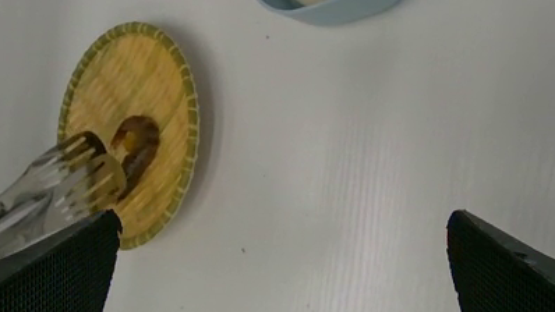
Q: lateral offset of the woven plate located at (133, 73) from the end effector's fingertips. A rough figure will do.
0.12 m left
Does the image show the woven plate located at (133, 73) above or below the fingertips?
above
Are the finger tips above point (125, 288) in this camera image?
yes
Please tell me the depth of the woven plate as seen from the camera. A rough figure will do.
0.44 m
